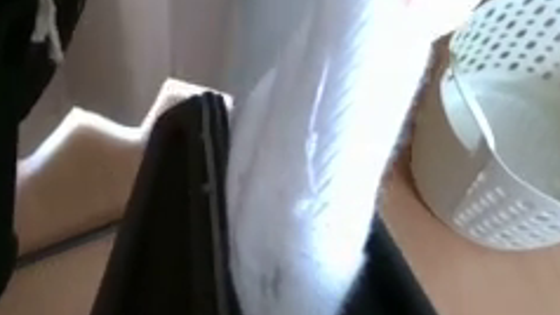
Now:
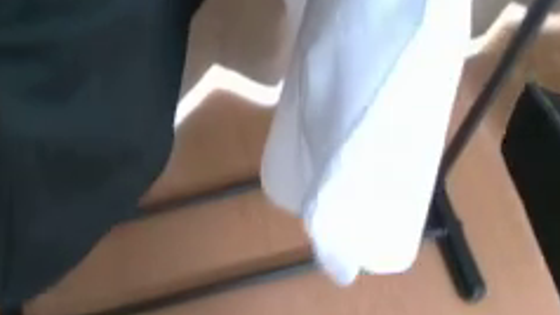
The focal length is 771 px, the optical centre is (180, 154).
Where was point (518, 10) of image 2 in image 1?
hidden
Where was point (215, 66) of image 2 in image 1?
[72, 111]
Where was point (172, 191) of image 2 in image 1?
[40, 238]
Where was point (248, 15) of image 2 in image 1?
[98, 52]
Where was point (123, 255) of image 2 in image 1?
out of view
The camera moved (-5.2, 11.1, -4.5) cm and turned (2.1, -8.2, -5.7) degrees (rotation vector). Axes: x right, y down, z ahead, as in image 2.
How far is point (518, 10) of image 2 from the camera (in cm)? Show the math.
Match in image 1: hidden, so can't triangulate
Estimated depth ≈ 143.7 cm
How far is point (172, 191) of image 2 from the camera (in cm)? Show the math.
Match in image 1: (40, 238)
Lens distortion: small
Without the rotation = (40, 238) rotated by (-2.1, 8.2, 5.7) degrees = (142, 256)
Disparity in y = 256 - 191 = 65 px
Pixels from centre = 256 - 154 = 102 px
Depth = (focal length · move down - pixels from centre · move ahead) / disparity = (771 · 11.1 - 102 · (-4.5)) / 65 = (8558.1 - (-459)) / 65 = 9017.1 / 65 = 138.7 cm
